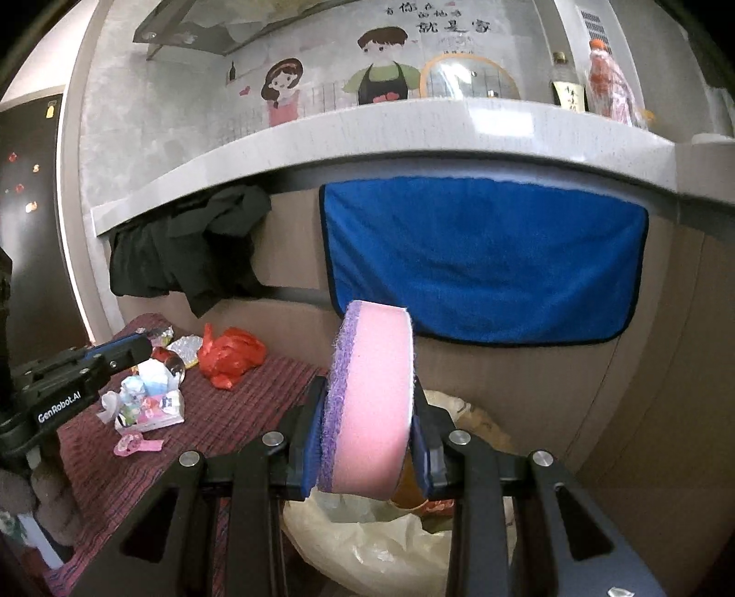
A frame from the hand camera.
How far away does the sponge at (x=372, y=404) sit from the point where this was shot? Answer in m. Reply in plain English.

In this image, the depth of the sponge at (x=372, y=404) is roughly 0.090 metres.

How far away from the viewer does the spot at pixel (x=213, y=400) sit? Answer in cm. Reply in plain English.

The estimated depth of the spot at pixel (x=213, y=400) from the camera is 34.9 centimetres.

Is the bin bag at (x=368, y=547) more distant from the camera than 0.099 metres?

yep

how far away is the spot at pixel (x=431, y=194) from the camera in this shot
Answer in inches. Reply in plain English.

The spot at pixel (x=431, y=194) has a depth from the camera of 9.9 inches.

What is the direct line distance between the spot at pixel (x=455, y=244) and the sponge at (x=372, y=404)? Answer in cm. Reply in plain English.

The spot at pixel (x=455, y=244) and the sponge at (x=372, y=404) sit about 21.3 centimetres from each other.

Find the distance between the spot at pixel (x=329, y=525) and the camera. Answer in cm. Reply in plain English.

The depth of the spot at pixel (x=329, y=525) is 17.2 centimetres.

